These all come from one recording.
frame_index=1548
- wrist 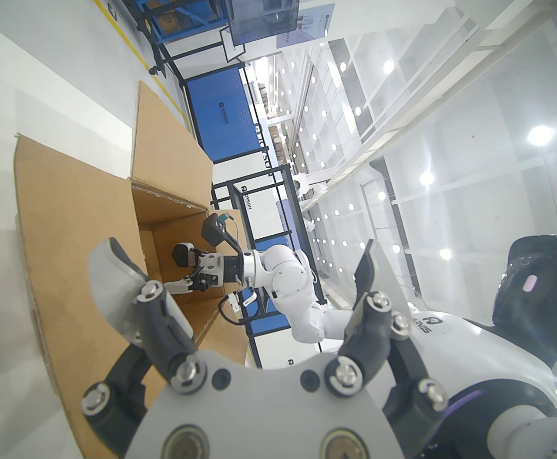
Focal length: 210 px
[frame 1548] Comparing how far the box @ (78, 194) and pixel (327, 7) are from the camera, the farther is pixel (327, 7).
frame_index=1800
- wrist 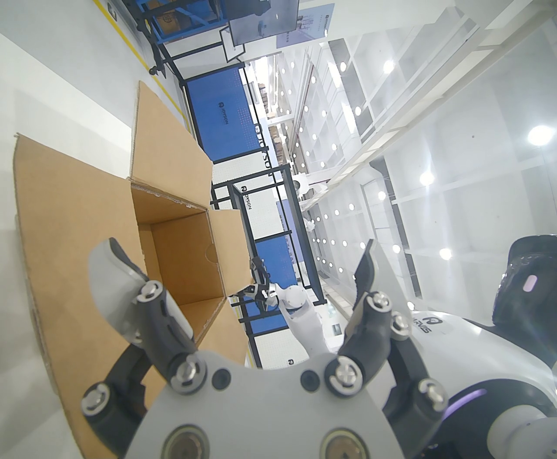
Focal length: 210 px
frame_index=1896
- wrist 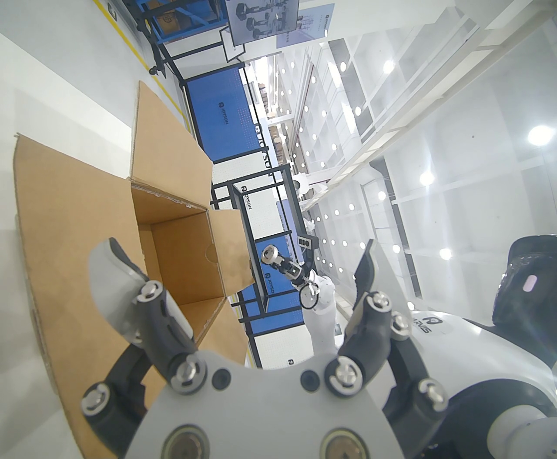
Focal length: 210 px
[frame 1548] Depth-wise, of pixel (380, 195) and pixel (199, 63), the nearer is pixel (199, 63).
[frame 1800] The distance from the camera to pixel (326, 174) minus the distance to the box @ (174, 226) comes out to 5.36 m.
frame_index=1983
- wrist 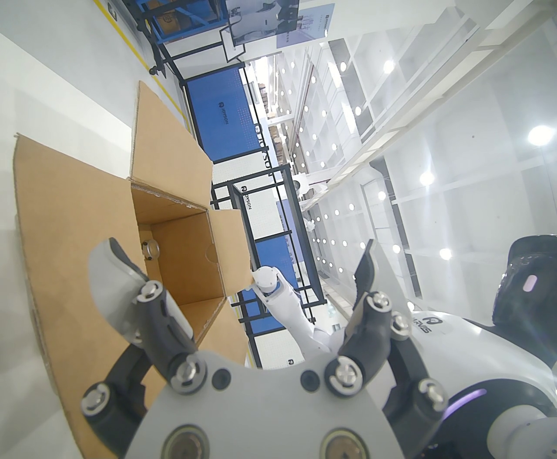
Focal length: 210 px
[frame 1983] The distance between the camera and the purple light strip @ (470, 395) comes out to 0.26 m.
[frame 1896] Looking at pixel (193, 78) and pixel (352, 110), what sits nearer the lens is pixel (193, 78).
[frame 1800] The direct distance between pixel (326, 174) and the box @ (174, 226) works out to 5.94 m.
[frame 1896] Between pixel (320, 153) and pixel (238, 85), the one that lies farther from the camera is pixel (320, 153).
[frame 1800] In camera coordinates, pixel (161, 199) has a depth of 0.32 m.
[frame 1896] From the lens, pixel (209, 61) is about 3.17 m away.
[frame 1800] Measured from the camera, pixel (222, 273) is 0.53 m away.
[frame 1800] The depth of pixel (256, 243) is 3.43 m.
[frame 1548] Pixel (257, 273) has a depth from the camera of 0.41 m.
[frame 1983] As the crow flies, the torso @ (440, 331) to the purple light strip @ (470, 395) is 0.12 m.
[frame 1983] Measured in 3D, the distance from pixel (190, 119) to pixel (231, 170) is 1.15 m.
